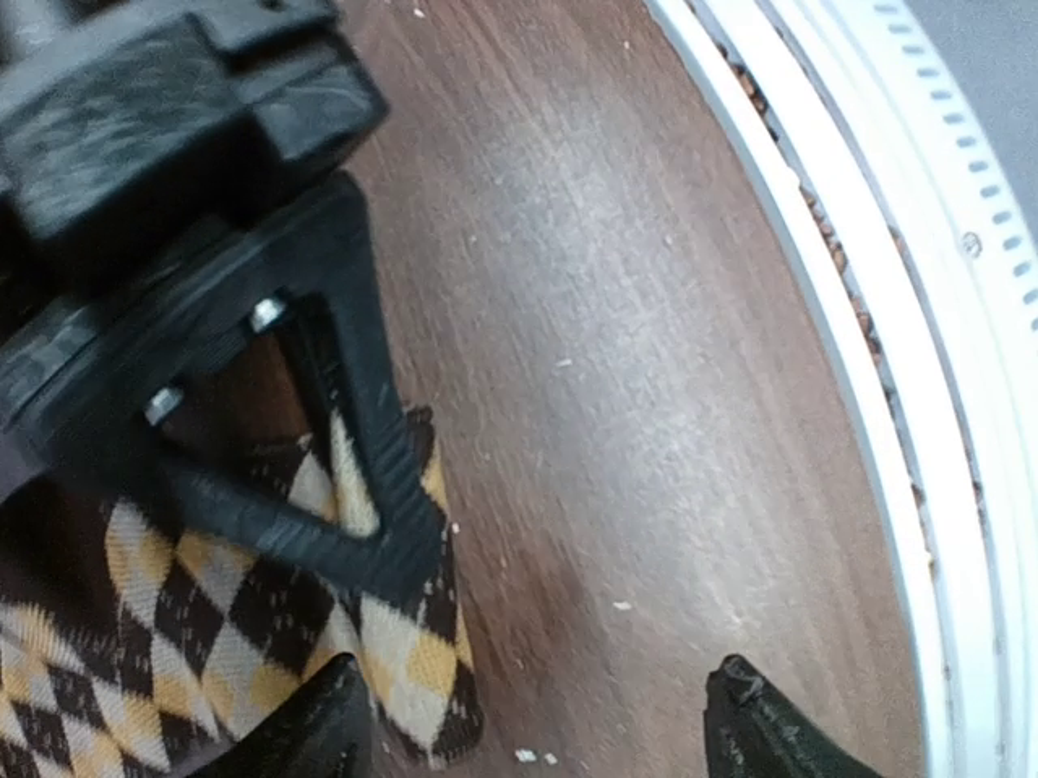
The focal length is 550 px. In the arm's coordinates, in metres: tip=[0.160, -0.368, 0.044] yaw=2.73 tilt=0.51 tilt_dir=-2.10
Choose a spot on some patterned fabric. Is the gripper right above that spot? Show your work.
Patterned fabric: pixel (179, 636)
Going straight down, the gripper lands at: (529, 624)
Offset right in the image: about -0.096 m
Offset up in the image: about -0.008 m
Image right, in the arm's axes = (cos(yaw), sin(yaw)) = (cos(2.73), sin(2.73)) = (-0.916, 0.400)
Image up, in the arm's axes = (-sin(yaw), cos(yaw)) = (-0.400, -0.916)
Move = offset right * image right + offset up * image up = -0.096 * (-0.916, 0.400) + (-0.008) * (-0.400, -0.916) = (0.091, -0.031) m
Target = tip + move = (0.160, -0.368) + (0.091, -0.031) = (0.251, -0.399) m
Length of the move = sqrt(0.091^2 + (-0.031)^2) = 0.096 m
Lined up (within 0.02 m)? 0.096 >= 0.02, so no
